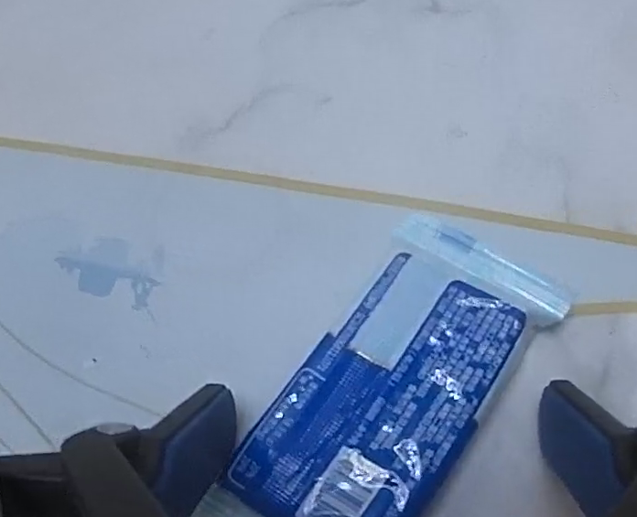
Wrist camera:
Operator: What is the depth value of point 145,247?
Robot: 0.197 m
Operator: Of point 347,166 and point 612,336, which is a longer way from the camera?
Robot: Point 347,166
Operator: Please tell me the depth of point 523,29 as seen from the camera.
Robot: 0.231 m
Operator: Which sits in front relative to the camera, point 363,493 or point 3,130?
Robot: Point 363,493
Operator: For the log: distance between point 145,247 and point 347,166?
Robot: 0.065 m
